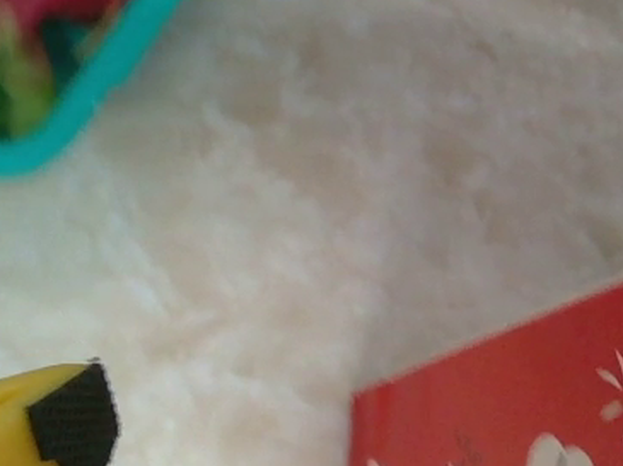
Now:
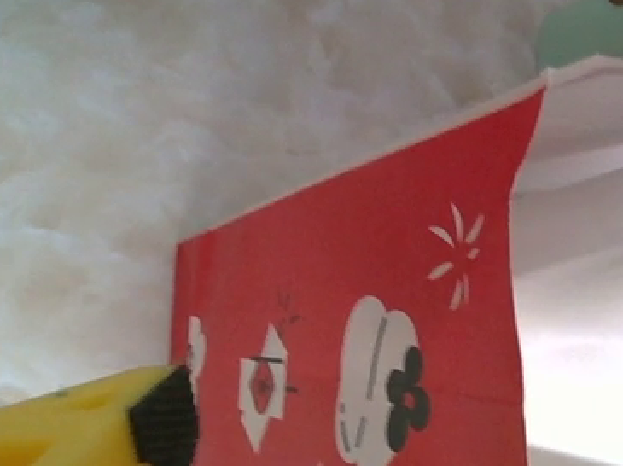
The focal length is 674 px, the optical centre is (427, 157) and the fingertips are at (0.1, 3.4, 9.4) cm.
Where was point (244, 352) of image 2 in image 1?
out of view
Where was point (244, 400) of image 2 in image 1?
out of view
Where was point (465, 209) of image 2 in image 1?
out of view
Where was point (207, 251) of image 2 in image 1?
[383, 399]
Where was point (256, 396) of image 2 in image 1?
out of view
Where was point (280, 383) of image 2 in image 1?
out of view
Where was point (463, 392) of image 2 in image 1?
out of view
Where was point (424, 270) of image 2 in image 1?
[595, 410]
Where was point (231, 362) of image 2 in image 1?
out of view
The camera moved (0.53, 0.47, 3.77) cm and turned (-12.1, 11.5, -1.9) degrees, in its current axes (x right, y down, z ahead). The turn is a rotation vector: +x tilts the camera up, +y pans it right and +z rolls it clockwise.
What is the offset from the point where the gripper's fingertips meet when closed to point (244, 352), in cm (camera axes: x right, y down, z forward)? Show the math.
In image 1: out of view, so can't triangulate
Depth ≈ 22.0 cm
Right of the camera = (x − centre x) × depth ÷ focal length = (244 − 427) × 22.0 ÷ 674 = -6.0 cm
Down from the camera = (y − centre y) × depth ÷ focal length = (352 − 157) × 22.0 ÷ 674 = 6.4 cm
Offset = (right, down, depth) − fingertips = (-6.0, 6.4, 22.0) − (0.1, 3.4, 9.4) = (-6.1, 3.0, 12.6) cm
Is that point where the fingertips would close? no
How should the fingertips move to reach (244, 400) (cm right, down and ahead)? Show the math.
In image 1: out of view, so can't triangulate
Depth ≈ 21.6 cm
Right of the camera = (x − centre x) × depth ÷ focal length = (244 − 427) × 21.6 ÷ 674 = -5.9 cm
Down from the camera = (y − centre y) × depth ÷ focal length = (400 − 157) × 21.6 ÷ 674 = 7.8 cm
Offset = (right, down, depth) − fingertips = (-5.9, 7.8, 21.6) − (0.1, 3.4, 9.4) = (-6.0, 4.4, 12.2) cm
Is that point where the fingertips would close? no
